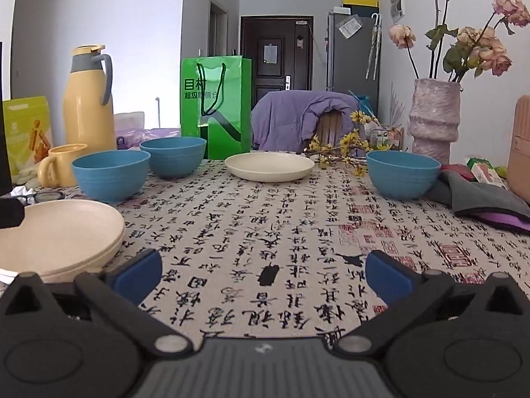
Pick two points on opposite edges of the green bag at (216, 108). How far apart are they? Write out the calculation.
Actual span ≈ 18.8 cm
Opposite edges: (180, 108), (250, 108)
Apparent span = 250 - 180 = 70 px
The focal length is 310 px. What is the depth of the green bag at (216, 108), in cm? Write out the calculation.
Distance from the camera = focal length × actual span / apparent span = 310 × 18.8 / 70 = 83.3 cm
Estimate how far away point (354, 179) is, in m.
0.669
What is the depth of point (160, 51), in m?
2.847
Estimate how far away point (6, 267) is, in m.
0.265
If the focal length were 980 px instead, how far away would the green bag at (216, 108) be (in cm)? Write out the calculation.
Distance from the camera = focal length × actual span / apparent span = 980 × 18.8 / 70 = 263.2 cm
